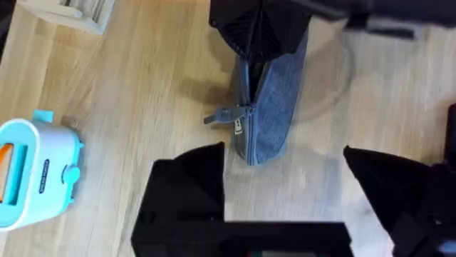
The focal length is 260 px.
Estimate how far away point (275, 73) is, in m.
0.297
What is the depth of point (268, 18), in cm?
22.3
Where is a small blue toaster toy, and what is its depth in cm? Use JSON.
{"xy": [35, 171], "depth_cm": 31.5}
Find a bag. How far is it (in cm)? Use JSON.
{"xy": [274, 107], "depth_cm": 31.3}
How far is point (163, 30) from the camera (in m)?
0.415
